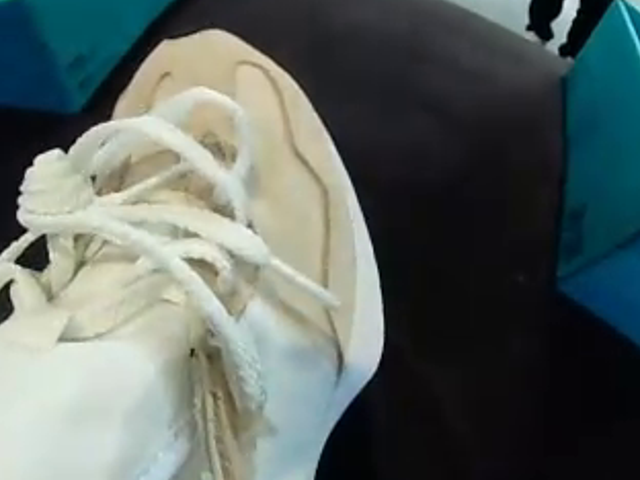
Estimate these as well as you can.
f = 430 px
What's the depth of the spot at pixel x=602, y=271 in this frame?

0.257 meters

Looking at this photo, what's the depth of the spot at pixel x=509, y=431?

0.254 meters

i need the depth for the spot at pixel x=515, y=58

0.426 meters

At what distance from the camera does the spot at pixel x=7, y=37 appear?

0.238 meters

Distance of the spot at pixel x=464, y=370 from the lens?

0.268 meters

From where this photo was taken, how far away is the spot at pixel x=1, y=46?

0.247 meters

